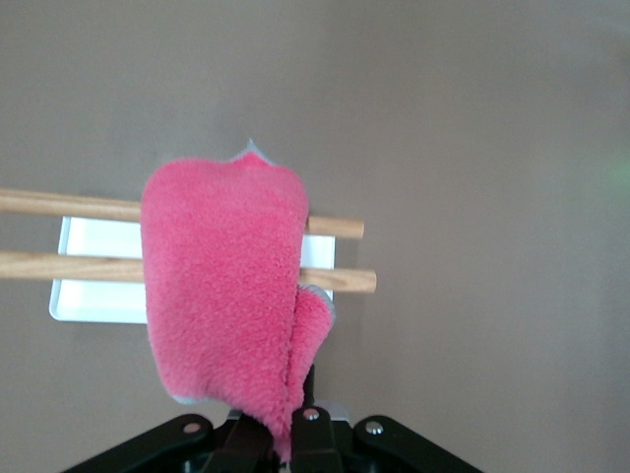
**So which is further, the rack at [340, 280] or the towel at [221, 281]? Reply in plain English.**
It would be the rack.

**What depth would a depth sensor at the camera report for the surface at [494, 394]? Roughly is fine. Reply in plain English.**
377 mm.

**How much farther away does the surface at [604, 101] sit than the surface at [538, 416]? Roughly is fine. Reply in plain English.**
82 mm.

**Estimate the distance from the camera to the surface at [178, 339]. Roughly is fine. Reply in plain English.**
Maybe 130 mm.

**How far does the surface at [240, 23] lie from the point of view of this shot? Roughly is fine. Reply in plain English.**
Its depth is about 382 mm.

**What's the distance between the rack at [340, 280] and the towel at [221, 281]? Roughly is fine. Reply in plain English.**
About 103 mm, straight-line.

